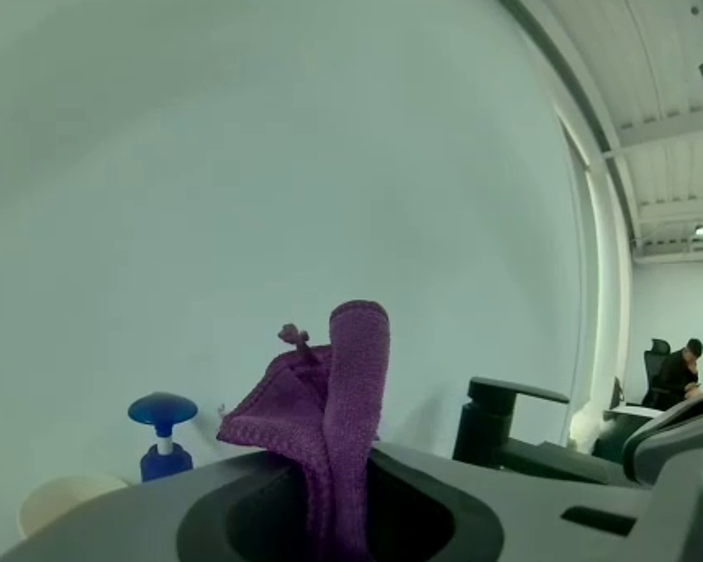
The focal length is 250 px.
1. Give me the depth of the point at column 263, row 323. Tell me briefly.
Looks like 18 cm.
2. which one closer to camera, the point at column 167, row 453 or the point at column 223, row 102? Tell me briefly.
The point at column 167, row 453, by the look of it.
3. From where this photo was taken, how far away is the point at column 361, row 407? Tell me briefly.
It's about 8 cm away.
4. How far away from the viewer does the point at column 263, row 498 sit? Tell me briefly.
It's 5 cm away.
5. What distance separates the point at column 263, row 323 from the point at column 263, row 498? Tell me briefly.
I get 13 cm.
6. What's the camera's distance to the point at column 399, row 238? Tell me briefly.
Around 26 cm.
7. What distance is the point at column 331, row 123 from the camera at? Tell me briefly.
Around 23 cm.
